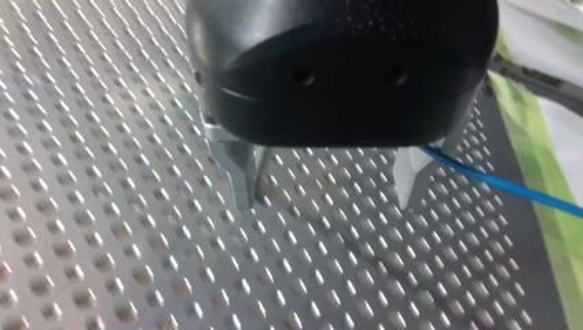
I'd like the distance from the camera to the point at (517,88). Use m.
Close to 0.472 meters.

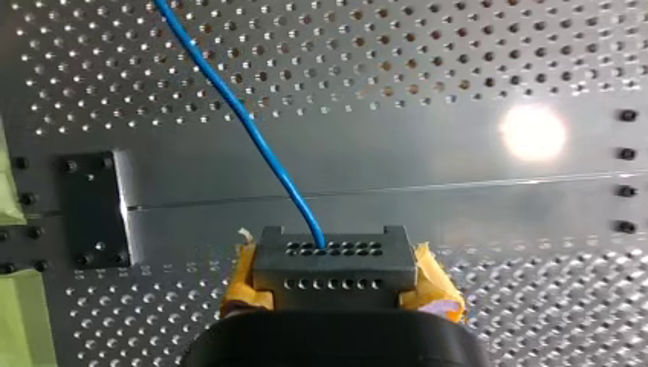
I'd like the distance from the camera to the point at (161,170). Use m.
Close to 0.387 meters.

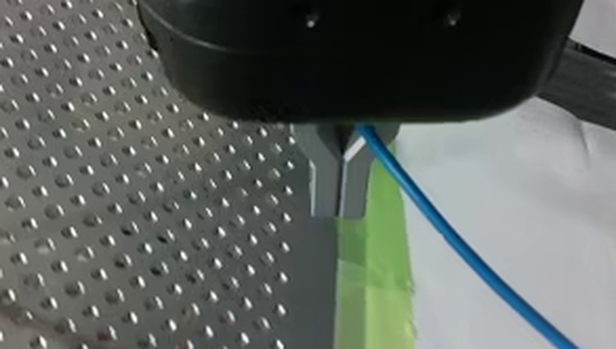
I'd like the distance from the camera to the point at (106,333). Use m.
Close to 0.319 meters.

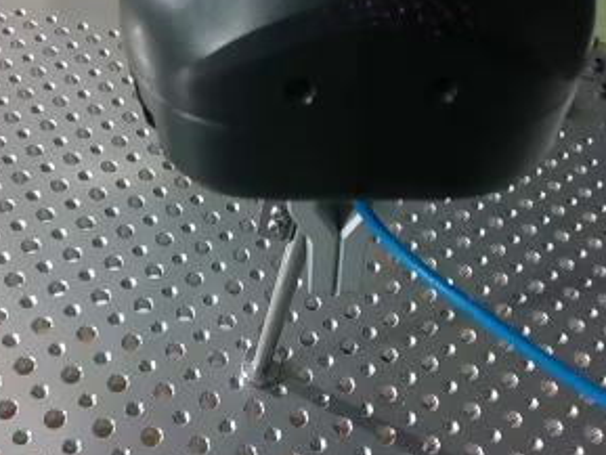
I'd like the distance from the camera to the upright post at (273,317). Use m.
Close to 0.248 meters.

